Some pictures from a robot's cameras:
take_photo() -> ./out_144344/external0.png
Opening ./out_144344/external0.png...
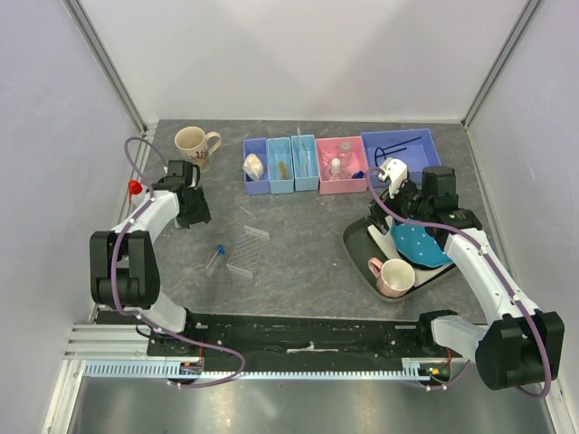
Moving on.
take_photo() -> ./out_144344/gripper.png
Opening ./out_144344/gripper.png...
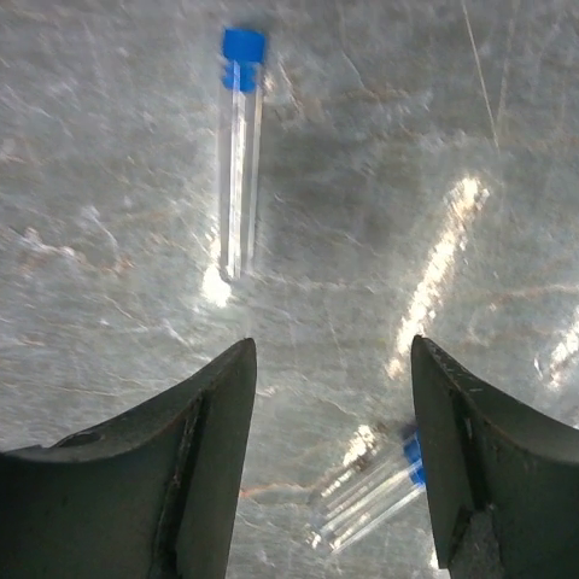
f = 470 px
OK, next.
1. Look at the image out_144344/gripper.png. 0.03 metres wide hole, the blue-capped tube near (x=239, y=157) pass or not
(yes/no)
Yes.
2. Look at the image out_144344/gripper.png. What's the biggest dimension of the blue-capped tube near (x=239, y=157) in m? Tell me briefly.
0.085 metres or so.
